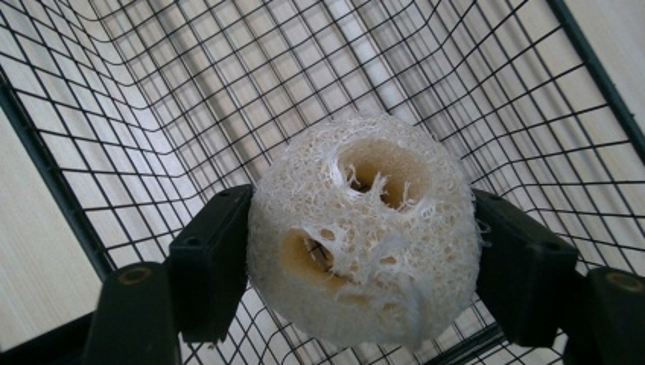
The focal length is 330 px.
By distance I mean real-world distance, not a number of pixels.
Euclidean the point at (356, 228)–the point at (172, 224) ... 12.6 cm
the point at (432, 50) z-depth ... 16.7 cm
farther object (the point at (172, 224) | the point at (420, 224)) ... The point at (172, 224)
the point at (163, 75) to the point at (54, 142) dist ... 6.6 cm
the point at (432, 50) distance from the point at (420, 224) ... 12.4 cm
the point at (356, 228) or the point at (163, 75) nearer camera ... The point at (356, 228)
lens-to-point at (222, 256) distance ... 7.2 cm
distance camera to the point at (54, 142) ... 16.8 cm
